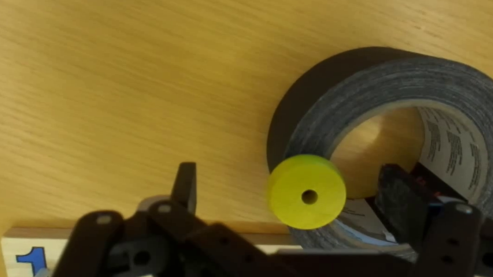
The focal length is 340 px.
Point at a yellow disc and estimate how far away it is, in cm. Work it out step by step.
Pixel: (306, 182)
Opposite edges: (267, 191), (346, 191)
Size in the image = 346 − 267 = 79 px
Actual size ≈ 3.6 cm
Depth = focal length × actual size / size in the image = 340 × 3.6 / 79 = 15.5 cm
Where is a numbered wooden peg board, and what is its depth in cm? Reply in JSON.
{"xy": [32, 244], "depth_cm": 22.5}
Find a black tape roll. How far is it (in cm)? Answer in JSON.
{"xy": [371, 80], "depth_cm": 14.9}
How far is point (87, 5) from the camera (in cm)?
18.3
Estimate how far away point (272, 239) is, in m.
0.226
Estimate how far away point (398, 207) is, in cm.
14.1
